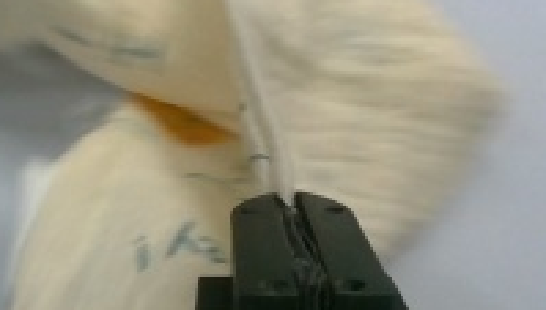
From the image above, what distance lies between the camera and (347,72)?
16.7 cm

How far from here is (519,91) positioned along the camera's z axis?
222 millimetres

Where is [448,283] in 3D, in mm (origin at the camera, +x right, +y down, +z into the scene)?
(51, 38, 174)

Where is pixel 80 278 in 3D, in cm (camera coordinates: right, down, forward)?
(-4.4, 2.8, 13.2)

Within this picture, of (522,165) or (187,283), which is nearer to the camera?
(187,283)

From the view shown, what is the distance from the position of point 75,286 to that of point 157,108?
0.059 metres

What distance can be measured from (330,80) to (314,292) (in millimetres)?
95

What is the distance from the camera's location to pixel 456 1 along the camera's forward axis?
0.817 ft

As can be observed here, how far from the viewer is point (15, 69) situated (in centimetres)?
20.6

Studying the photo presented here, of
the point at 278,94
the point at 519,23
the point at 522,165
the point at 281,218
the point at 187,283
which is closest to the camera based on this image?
the point at 281,218

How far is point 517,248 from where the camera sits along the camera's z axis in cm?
18.4

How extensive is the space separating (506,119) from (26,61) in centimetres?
16.9

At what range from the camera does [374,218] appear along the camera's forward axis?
0.169m

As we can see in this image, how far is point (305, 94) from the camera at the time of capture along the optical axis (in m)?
0.164

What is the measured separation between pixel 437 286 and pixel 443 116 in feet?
0.161

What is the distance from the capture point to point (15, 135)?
19.1 centimetres

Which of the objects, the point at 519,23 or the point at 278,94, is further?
the point at 519,23

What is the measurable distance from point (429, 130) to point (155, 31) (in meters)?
0.081

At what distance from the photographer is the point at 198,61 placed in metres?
0.156

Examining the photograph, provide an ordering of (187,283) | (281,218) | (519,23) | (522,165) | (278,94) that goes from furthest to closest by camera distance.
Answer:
(519,23) > (522,165) > (278,94) > (187,283) > (281,218)

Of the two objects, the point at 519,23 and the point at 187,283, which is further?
the point at 519,23

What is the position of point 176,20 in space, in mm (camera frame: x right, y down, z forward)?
(-26, -35, 159)

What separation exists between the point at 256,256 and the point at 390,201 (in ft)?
0.308
